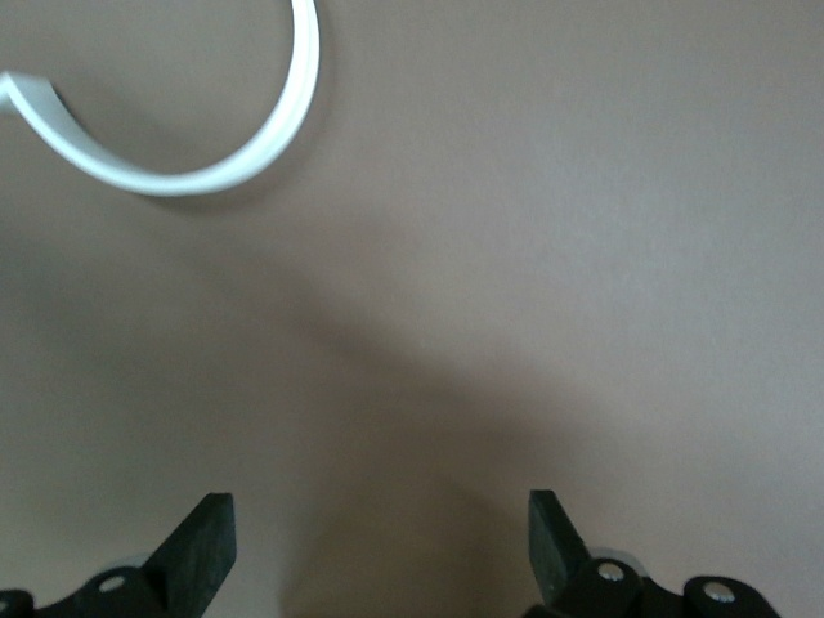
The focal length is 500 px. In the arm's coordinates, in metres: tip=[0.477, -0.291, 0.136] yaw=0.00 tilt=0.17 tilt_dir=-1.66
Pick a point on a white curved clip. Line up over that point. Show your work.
White curved clip: at (27, 95)
Spot straight below the gripper: (402, 355)
Offset right in the picture ≈ -0.188 m
Offset up in the picture ≈ 0.150 m
Picture right, in the arm's axes = (cos(yaw), sin(yaw)) = (cos(0.00), sin(0.00)) = (1.000, 0.000)
Picture up, in the arm's axes = (-sin(yaw), cos(yaw)) = (0.000, 1.000)
Move = offset right · picture right + offset up · picture up = -0.188 · (1.000, 0.000) + 0.150 · (0.000, 1.000) = (-0.188, 0.150) m
Target = tip + move = (0.477, -0.291) + (-0.188, 0.150) = (0.289, -0.141) m
Distance to move = √((-0.188)² + 0.150²) = 0.241 m
Lined up before moving (within 0.02 m)? 0.241 ≥ 0.02, so no
